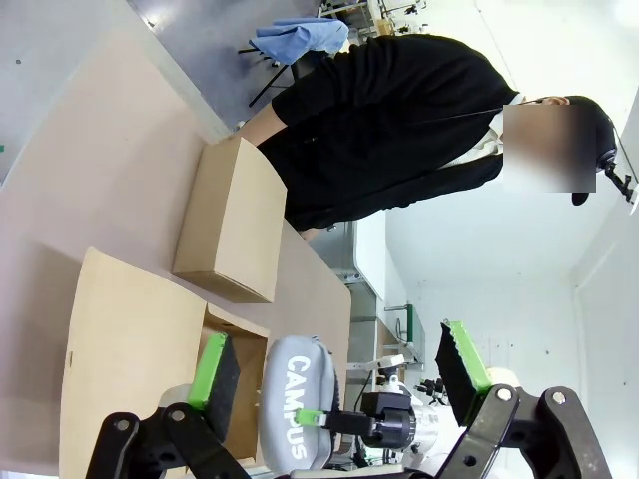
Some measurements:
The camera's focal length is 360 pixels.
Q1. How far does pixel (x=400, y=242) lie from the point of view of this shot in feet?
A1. 11.4 ft

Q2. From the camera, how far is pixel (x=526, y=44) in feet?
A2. 8.5 ft

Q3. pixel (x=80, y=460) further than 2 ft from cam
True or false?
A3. false

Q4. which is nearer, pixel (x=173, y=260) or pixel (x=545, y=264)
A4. pixel (x=173, y=260)

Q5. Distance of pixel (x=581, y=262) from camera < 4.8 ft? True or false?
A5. false

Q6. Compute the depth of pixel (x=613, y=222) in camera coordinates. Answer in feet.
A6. 8.3 ft

